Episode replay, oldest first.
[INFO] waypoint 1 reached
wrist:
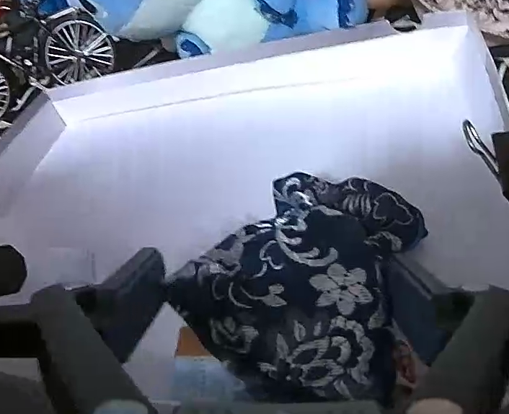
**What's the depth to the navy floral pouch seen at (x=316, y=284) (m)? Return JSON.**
{"answer_m": 0.163}

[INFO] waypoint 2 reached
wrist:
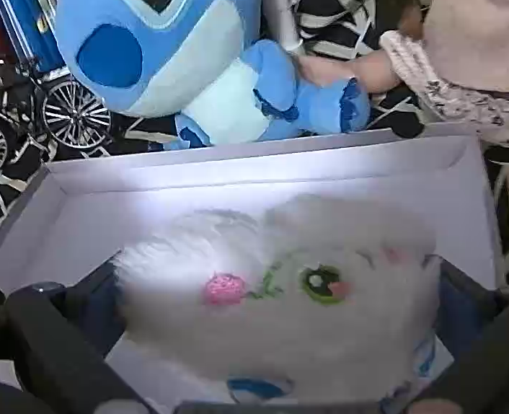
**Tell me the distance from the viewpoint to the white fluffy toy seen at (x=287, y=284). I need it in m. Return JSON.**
{"answer_m": 0.128}

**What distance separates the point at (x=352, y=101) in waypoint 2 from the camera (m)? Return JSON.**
{"answer_m": 0.302}

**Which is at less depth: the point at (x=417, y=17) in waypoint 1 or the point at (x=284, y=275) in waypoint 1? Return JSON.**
{"answer": "point at (x=284, y=275) in waypoint 1"}

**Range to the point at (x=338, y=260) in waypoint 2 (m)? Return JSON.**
{"answer_m": 0.132}

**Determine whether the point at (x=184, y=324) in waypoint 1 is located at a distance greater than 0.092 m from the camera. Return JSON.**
{"answer": true}

